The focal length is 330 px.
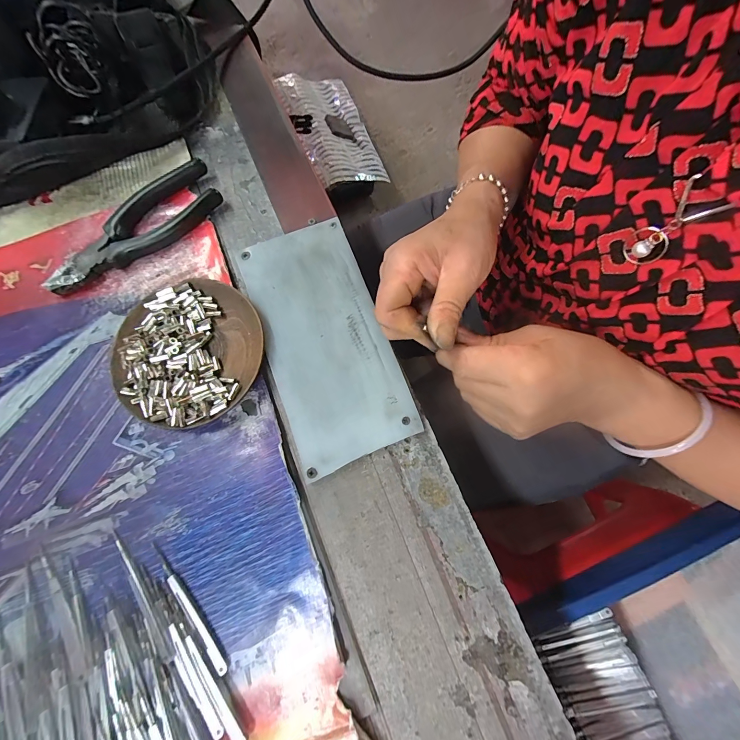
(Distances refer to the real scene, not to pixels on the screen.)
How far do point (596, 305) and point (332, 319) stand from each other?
0.193 metres

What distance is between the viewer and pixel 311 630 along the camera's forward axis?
218mm

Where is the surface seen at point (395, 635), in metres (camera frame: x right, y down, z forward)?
(0.016, 0.174, 0.219)

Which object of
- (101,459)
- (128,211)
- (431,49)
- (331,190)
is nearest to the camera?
(101,459)

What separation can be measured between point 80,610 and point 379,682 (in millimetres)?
203

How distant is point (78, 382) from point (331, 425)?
0.683ft

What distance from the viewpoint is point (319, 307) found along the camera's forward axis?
0.273 meters

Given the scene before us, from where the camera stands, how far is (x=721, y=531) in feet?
1.050

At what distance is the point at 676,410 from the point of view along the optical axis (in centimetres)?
22.1

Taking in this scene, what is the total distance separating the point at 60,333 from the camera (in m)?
0.280

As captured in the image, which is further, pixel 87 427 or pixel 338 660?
pixel 87 427

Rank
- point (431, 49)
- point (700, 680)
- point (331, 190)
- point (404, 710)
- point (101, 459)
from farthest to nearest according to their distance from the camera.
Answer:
point (431, 49)
point (331, 190)
point (700, 680)
point (101, 459)
point (404, 710)

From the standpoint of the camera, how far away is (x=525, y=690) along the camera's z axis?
0.207 meters

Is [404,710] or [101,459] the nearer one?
[404,710]

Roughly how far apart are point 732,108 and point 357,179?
3.085ft

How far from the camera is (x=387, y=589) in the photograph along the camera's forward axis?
22.5 centimetres

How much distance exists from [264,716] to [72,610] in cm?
14.4

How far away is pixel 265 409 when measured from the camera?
25.7 cm

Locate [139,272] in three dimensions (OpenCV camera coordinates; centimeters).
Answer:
(-20.1, -8.5, 29.1)

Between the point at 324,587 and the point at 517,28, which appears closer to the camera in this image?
the point at 324,587

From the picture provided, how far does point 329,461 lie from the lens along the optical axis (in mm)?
242

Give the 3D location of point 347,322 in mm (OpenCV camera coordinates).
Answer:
(-18, -38, 269)

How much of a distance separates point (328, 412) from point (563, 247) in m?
0.209
